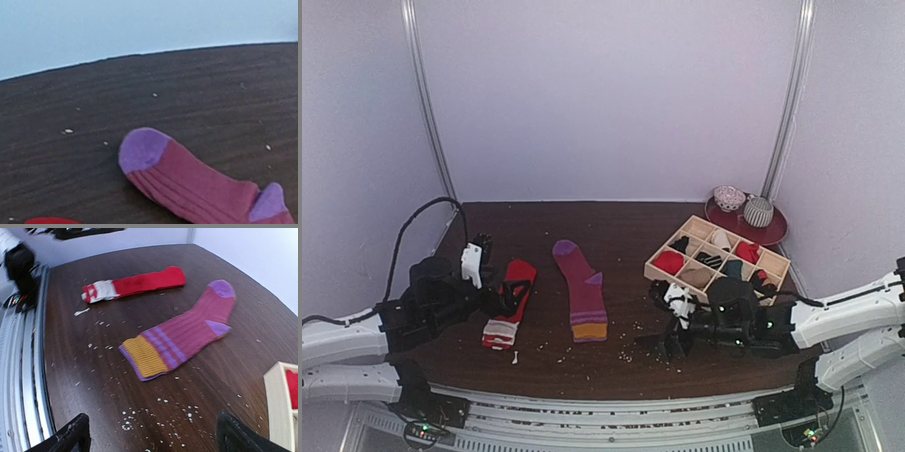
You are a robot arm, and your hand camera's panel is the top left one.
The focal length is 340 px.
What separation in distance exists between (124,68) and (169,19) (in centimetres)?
13.4

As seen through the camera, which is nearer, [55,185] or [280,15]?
[55,185]

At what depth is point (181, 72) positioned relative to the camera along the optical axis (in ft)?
1.837

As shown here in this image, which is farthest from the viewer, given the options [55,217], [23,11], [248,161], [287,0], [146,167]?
[287,0]

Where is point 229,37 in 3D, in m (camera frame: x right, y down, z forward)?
(0.157, -0.155, 0.680)

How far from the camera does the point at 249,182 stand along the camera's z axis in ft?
1.115

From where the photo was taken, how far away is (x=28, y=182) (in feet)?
1.181

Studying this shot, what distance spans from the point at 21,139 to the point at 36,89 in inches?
4.59

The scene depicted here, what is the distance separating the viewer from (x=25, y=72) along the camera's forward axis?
573 millimetres

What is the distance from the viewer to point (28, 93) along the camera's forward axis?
1.661 feet

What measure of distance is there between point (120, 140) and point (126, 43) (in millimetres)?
251

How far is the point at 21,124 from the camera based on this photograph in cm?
44.5

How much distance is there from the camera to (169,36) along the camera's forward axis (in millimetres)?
634

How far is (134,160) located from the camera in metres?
0.351

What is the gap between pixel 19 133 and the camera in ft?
1.409

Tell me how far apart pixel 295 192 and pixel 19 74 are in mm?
471

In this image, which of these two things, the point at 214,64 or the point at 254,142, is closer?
the point at 254,142

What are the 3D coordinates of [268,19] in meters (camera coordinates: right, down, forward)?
(0.245, -0.205, 0.688)

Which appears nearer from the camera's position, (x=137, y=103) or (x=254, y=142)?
(x=254, y=142)

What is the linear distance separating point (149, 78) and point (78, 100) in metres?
0.119

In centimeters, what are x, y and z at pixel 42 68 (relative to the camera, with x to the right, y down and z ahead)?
(-18.5, -7.9, 58.0)

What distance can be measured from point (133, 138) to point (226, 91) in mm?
216

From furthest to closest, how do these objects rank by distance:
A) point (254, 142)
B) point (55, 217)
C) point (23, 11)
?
1. point (23, 11)
2. point (254, 142)
3. point (55, 217)
